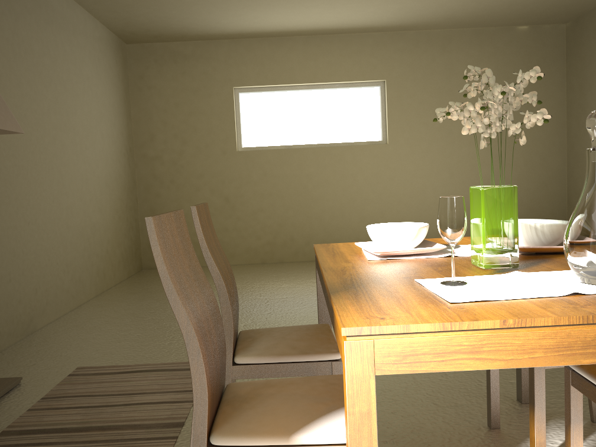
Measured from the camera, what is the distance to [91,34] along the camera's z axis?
5655mm

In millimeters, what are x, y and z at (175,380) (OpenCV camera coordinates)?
(-691, 884, 2956)

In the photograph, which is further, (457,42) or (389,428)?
(457,42)

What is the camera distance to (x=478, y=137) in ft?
23.0

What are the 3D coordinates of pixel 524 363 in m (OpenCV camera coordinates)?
(0.46, 0.28, 1.06)

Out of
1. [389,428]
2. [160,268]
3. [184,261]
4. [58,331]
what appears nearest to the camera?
[160,268]

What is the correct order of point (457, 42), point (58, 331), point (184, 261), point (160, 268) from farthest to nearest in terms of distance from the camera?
point (457, 42), point (58, 331), point (184, 261), point (160, 268)

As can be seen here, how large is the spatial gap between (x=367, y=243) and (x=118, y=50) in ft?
18.3

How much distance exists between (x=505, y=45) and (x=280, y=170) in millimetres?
3398

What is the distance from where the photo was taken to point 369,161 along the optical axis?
703 centimetres

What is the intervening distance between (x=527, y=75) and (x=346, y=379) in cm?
102

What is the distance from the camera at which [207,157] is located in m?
7.01

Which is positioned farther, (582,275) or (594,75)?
(594,75)

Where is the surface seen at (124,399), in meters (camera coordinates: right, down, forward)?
(-0.90, 0.91, 2.72)

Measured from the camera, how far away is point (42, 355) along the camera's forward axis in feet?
11.7

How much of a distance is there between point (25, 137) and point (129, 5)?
210 cm

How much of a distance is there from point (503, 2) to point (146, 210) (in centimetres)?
507

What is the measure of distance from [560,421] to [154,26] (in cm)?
581

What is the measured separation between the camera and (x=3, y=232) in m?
3.77

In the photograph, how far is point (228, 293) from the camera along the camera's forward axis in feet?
6.18

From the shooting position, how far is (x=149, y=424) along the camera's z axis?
241 centimetres

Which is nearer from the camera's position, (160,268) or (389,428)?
(160,268)

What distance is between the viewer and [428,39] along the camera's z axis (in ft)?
22.7
